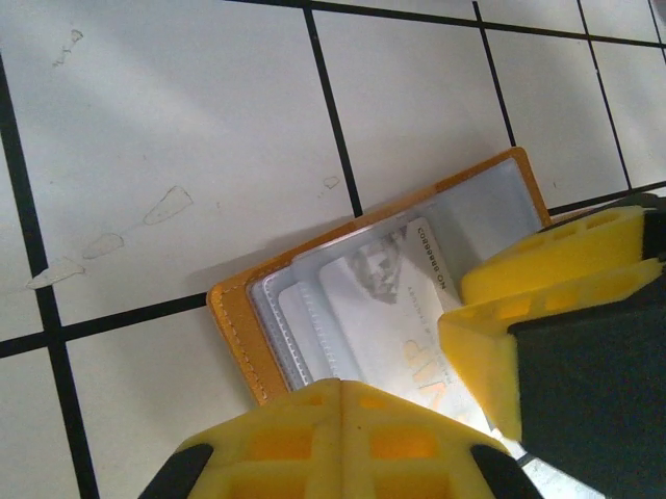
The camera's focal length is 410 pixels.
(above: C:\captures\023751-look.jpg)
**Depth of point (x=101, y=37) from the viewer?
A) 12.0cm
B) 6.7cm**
A

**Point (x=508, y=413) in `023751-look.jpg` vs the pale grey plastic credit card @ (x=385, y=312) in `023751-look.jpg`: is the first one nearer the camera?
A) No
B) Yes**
B

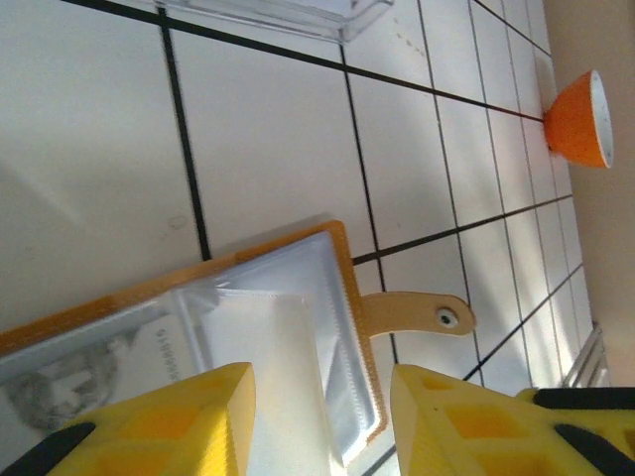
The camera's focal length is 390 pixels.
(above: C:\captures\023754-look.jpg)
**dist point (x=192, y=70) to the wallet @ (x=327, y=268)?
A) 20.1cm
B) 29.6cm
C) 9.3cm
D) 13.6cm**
C

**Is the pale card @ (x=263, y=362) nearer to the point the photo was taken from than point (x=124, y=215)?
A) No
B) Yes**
A

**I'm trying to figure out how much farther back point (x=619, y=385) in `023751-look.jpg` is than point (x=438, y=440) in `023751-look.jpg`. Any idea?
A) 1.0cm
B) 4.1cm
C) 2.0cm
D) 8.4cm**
C

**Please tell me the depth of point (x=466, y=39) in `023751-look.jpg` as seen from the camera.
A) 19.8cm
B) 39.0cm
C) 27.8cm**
A

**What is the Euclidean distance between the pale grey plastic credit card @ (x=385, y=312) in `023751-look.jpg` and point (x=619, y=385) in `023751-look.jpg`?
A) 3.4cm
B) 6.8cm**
B

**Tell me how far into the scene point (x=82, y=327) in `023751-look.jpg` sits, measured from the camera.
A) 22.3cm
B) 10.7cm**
B

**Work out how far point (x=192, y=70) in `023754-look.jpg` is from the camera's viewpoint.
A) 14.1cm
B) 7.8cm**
A

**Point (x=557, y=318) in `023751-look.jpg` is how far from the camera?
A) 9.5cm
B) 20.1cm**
A

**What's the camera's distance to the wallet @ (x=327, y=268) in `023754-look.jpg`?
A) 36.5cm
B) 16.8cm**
B

